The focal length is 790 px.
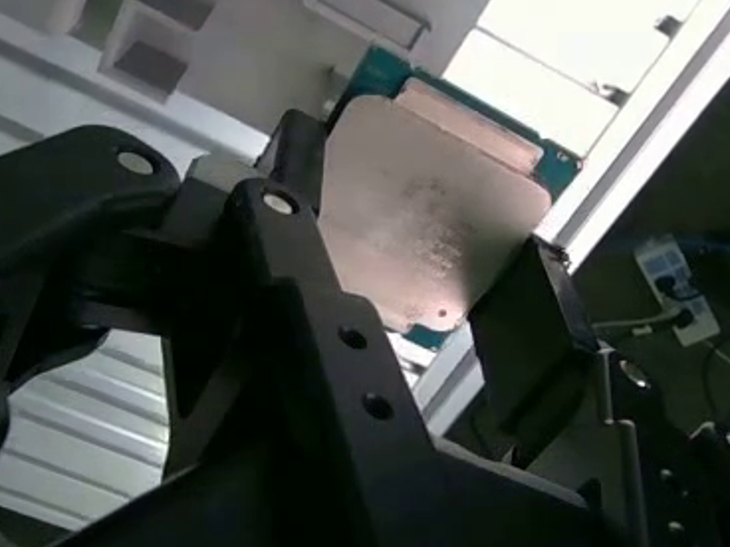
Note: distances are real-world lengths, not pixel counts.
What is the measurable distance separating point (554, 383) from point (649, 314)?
4.635 feet

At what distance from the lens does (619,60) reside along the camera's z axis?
0.372 meters

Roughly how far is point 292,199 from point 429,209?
0.040 metres

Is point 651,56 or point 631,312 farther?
point 631,312

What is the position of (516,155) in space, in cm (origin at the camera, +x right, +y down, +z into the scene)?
(2.7, -2.1, 14.0)

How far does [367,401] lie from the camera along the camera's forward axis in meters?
0.079

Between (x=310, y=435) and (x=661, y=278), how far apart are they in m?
1.414

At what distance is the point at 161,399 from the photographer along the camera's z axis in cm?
50.4

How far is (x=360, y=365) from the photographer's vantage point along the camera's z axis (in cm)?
8.2

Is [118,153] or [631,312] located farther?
[631,312]

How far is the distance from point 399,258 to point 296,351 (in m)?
0.073

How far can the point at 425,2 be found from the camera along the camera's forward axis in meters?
0.351

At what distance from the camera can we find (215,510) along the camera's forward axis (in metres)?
0.069

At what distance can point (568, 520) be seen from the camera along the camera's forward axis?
0.088 m

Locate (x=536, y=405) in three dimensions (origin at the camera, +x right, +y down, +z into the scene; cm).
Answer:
(2.9, 2.2, 13.1)

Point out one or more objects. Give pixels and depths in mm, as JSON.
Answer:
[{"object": "cpu", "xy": [427, 224], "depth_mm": 147}]

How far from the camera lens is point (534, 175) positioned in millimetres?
142

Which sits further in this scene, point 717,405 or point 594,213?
point 717,405
